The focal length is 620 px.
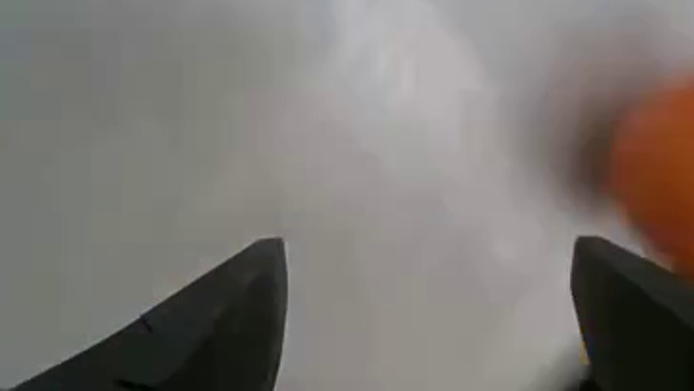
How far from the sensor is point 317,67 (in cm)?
18.2

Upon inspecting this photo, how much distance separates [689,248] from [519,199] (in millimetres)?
59

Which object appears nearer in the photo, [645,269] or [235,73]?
[645,269]

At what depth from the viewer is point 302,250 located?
204 millimetres

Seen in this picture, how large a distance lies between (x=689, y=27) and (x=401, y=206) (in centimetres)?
12.5

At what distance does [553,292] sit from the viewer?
245mm

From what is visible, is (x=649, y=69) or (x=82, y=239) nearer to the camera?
(x=82, y=239)

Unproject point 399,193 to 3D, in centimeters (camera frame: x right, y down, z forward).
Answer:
(1.8, -0.1, 20.7)

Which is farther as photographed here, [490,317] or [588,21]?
[490,317]

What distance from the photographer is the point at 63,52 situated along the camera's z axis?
6.32 inches

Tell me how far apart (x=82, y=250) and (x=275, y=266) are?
0.351 ft

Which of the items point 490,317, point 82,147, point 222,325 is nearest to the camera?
point 222,325

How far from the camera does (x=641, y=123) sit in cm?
19.5

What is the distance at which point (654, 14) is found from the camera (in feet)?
0.687

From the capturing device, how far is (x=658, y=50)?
21.6 centimetres

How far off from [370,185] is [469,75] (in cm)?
4.8

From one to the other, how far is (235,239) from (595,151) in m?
0.134

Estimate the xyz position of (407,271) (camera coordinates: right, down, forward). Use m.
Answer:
(0.022, 0.027, 0.220)

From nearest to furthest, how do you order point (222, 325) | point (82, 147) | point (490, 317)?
point (222, 325) → point (82, 147) → point (490, 317)

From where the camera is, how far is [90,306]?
0.623 ft

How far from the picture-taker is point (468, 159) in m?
0.209

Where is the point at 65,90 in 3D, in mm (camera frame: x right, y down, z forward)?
(-74, -28, 164)

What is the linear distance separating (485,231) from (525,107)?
47mm
